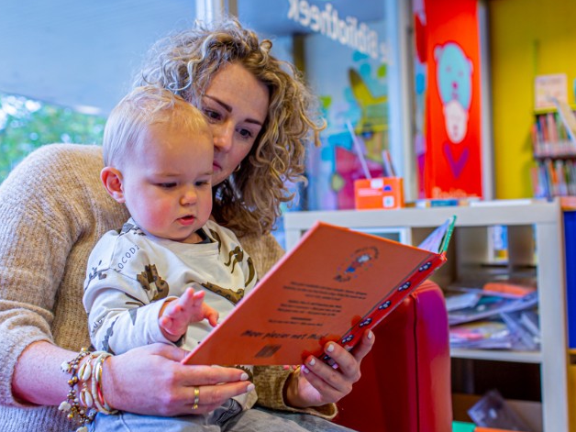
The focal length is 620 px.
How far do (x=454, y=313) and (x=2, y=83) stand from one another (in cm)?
163

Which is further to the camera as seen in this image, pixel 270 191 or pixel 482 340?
pixel 482 340

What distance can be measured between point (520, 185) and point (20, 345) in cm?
483

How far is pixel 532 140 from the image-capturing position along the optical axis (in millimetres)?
4983

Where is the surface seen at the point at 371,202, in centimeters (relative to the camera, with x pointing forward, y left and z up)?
(212, -29, 5)

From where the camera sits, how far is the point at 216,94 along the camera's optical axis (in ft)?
3.85

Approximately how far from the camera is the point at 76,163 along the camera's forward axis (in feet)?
3.63

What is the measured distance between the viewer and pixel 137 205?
97cm

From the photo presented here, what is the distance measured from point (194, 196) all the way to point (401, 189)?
1233 millimetres

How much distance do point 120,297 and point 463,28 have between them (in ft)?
11.9

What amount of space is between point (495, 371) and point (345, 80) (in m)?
2.05

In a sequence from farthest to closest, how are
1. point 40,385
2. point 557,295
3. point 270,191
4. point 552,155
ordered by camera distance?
point 552,155 → point 557,295 → point 270,191 → point 40,385

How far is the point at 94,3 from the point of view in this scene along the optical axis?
225 centimetres

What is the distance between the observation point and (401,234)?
7.05 ft

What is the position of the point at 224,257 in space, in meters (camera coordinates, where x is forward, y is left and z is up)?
(1.09, 0.11, -0.07)

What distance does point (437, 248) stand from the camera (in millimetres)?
912

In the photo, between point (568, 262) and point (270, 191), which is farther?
point (568, 262)

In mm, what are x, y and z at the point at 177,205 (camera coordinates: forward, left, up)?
(977, 175, 16)

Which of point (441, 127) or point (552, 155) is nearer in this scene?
point (441, 127)

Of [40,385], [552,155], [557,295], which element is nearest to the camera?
[40,385]

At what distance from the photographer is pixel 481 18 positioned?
5.12 metres

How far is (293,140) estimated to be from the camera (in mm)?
1352

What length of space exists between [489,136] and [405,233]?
3413mm
